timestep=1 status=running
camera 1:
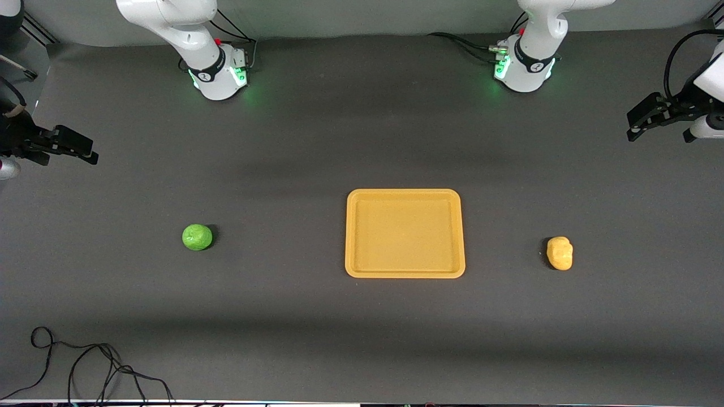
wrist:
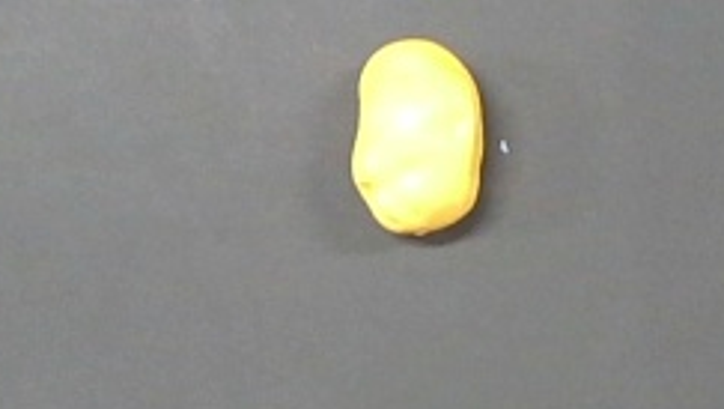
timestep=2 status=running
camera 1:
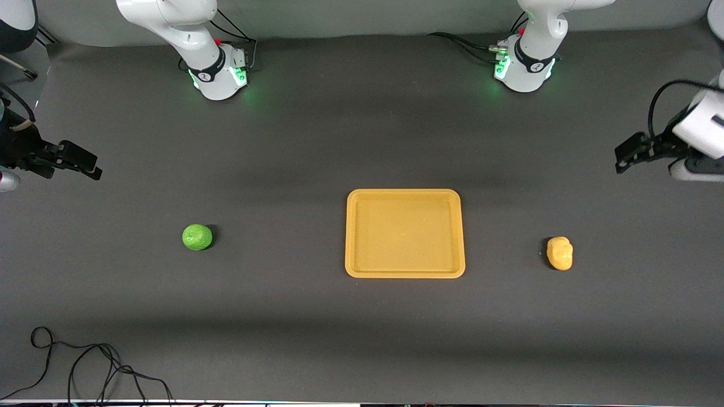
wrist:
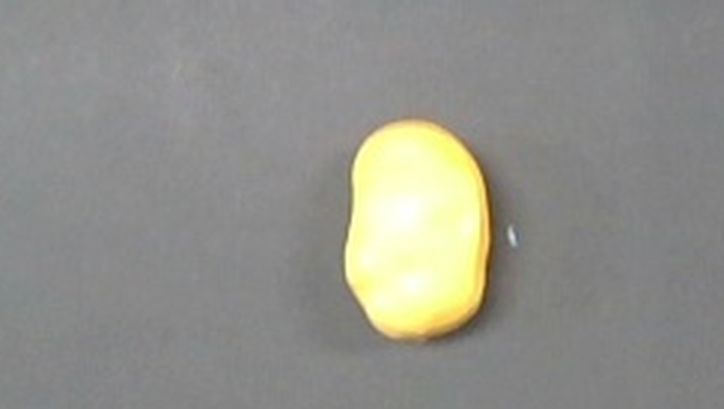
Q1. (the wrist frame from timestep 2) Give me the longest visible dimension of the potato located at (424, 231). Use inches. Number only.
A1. 3.8

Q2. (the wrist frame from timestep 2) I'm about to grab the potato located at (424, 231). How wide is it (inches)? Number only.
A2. 2.5

